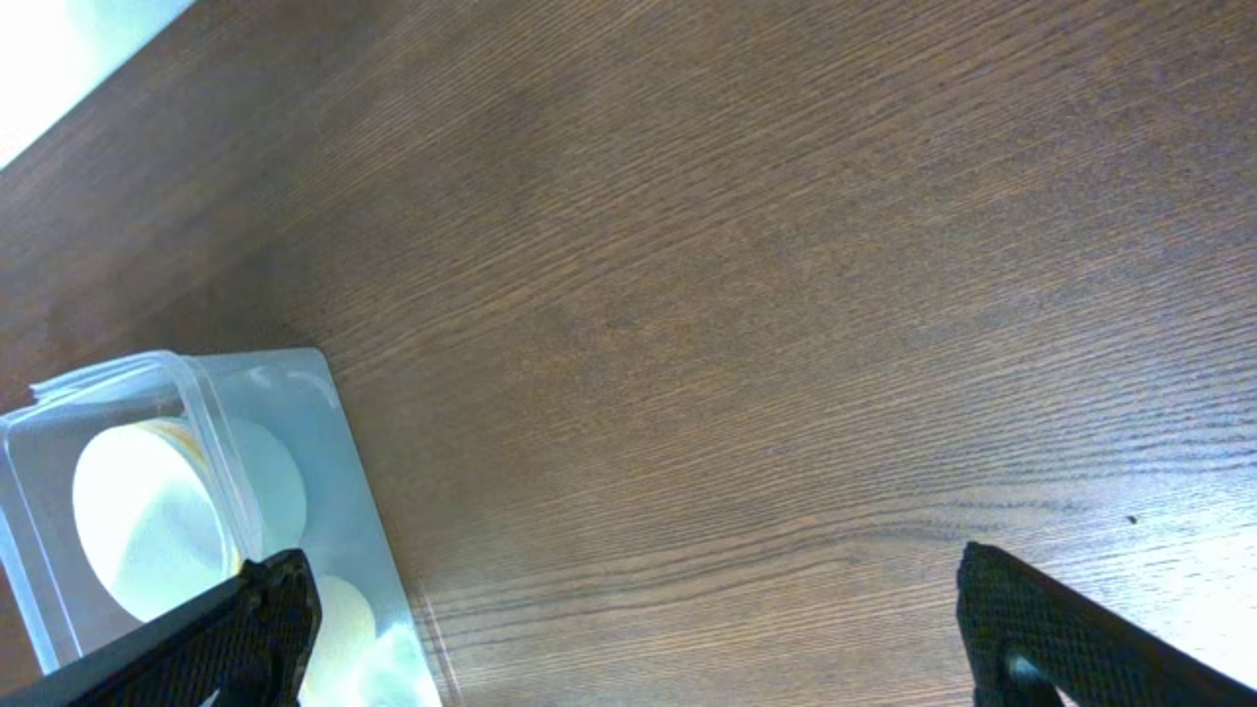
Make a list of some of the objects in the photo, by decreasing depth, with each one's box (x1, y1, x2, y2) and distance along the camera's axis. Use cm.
1. clear plastic container: [0, 350, 440, 707], 36.9 cm
2. white round container: [73, 418, 306, 623], 35.8 cm

